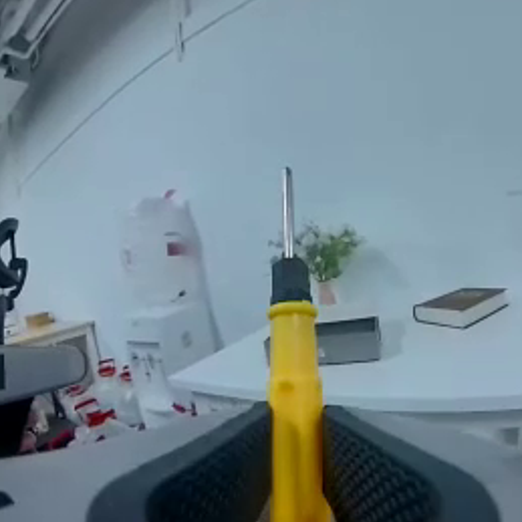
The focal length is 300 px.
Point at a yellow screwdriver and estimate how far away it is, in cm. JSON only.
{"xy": [295, 412], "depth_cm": 10.3}
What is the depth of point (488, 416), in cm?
37.9
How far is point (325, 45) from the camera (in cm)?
103.9
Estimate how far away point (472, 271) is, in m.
0.90
